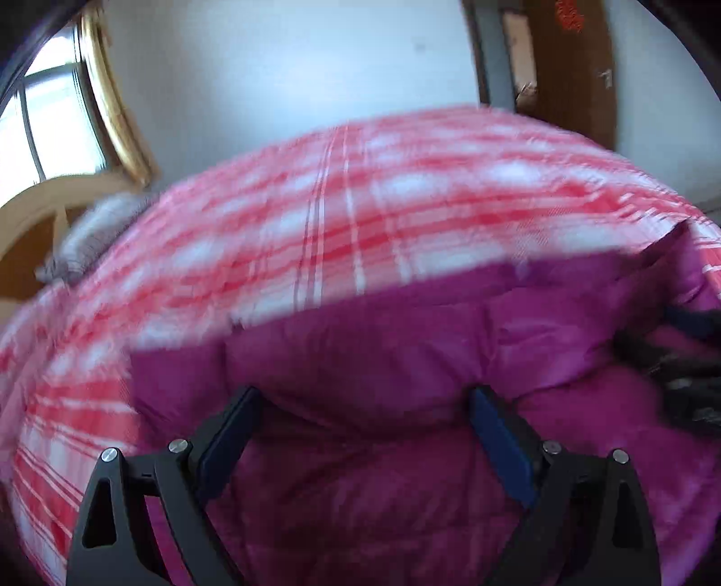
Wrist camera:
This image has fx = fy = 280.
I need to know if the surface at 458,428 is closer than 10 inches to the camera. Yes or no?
Yes
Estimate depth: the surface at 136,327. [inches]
10.3 inches
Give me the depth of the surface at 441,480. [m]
0.092 metres
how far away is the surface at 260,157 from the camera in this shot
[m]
0.825 metres
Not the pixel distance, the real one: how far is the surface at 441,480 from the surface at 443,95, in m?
2.311 metres
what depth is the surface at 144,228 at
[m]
0.631 metres
